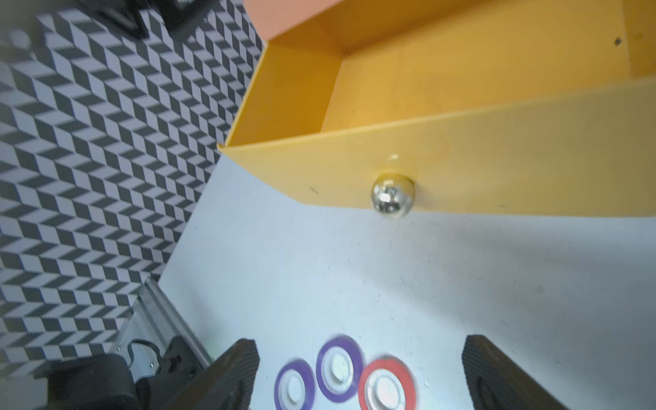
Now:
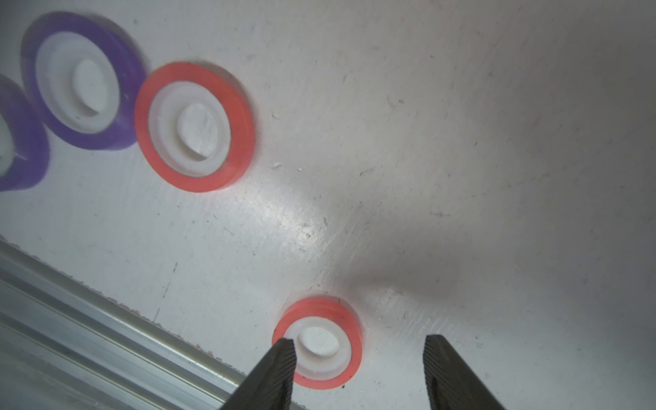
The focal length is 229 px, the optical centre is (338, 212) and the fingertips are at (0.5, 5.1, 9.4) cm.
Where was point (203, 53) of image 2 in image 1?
[389, 351]
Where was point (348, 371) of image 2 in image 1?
out of view
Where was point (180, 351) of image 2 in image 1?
out of view
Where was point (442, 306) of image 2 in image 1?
out of view
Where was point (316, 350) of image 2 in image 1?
out of view
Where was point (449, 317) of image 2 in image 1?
out of view
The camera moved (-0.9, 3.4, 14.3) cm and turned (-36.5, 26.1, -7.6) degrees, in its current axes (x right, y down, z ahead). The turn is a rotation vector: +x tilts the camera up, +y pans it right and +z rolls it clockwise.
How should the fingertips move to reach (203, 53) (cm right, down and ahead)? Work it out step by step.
Same point in image 1: (389, 351)
Lens distortion: small, but non-square pixels can throw off triangulation
Estimated depth ≈ 10.5 cm
Right of the camera ≈ -6.2 cm
Down from the camera ≈ -6.8 cm
From the fingertips = (right, down, depth) - fingertips = (-6.2, -6.8, 10.5) - (0.5, 5.1, 9.4) = (-6.7, -11.9, 1.1) cm
Would the fingertips close on that exact spot? no
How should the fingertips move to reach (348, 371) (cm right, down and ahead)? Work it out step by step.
Same point in image 1: out of view, so can't triangulate
Estimated depth ≈ 13.0 cm
Right of the camera ≈ 0.5 cm
Down from the camera ≈ 8.4 cm
From the fingertips = (right, down, depth) - fingertips = (0.5, 8.4, 13.0) - (0.5, 5.1, 9.4) = (0.0, 3.3, 3.6) cm
Would the fingertips close on that exact spot? no
